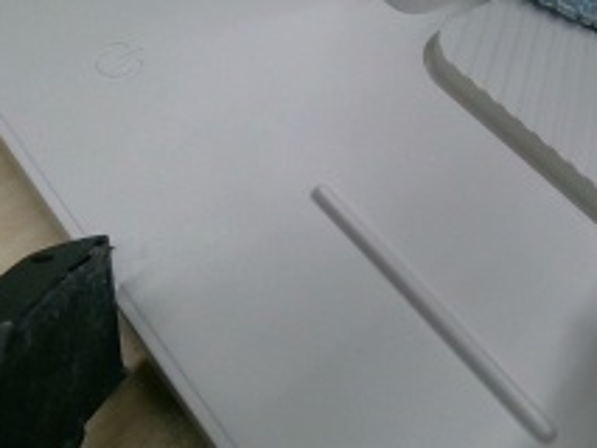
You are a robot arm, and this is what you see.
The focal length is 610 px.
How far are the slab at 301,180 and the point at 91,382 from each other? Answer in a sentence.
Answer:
The direct distance between the slab at 301,180 and the point at 91,382 works out to 1.9 in.
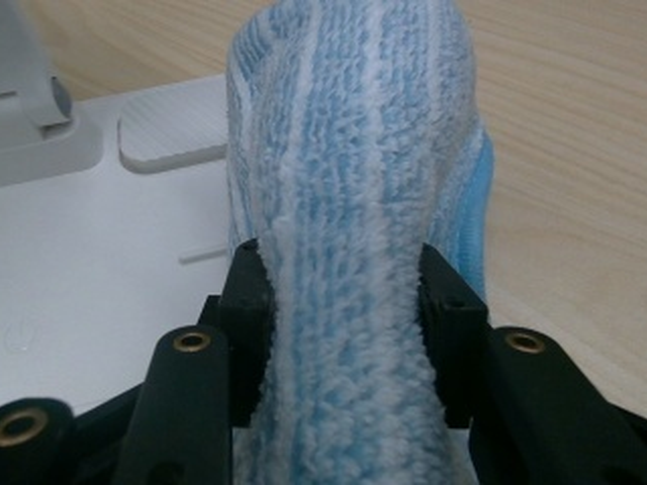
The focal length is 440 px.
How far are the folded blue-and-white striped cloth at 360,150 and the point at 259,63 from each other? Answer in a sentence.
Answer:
The direct distance between the folded blue-and-white striped cloth at 360,150 and the point at 259,63 works out to 1.4 in.
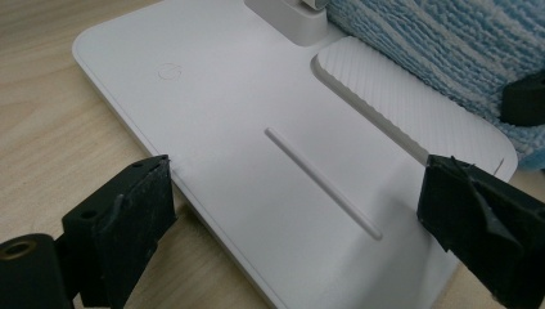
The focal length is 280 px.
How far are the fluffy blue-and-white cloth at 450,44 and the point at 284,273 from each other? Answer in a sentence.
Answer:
The direct distance between the fluffy blue-and-white cloth at 450,44 and the point at 284,273 works out to 4.5 in.
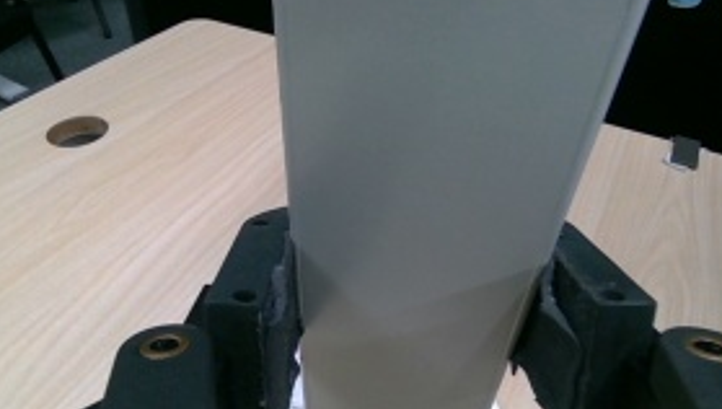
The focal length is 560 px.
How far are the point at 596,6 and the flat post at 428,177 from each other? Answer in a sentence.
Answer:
The direct distance between the point at 596,6 and the flat post at 428,177 works out to 1.1 in.
